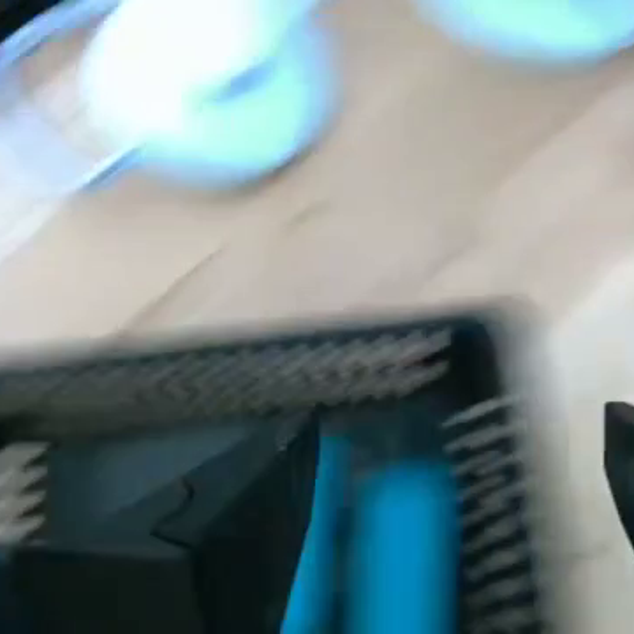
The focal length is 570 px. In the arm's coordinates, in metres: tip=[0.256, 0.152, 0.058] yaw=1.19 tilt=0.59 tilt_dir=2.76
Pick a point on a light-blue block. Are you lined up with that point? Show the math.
Light-blue block: at (400, 527)
Spot straight below the gripper: (441, 437)
Error right in the picture ≈ -0.011 m
Error up in the picture ≈ -0.024 m
Picture right, in the arm's axes = (cos(yaw), sin(yaw)) = (cos(1.19), sin(1.19)) = (0.372, 0.928)
Picture up, in the arm's axes = (-sin(yaw), cos(yaw)) = (-0.928, 0.372)
Move = error right × picture right + error up × picture up = -0.011 × (0.372, 0.928) + (-0.024) × (-0.928, 0.372) = (0.018, -0.019) m
Goal = tip + move = (0.256, 0.152) + (0.018, -0.019) = (0.274, 0.133) m
Length of the move = √(0.018² + (-0.019)²) = 0.026 m
Lined up (within 0.02 m)? 0.026 ≥ 0.02, so no
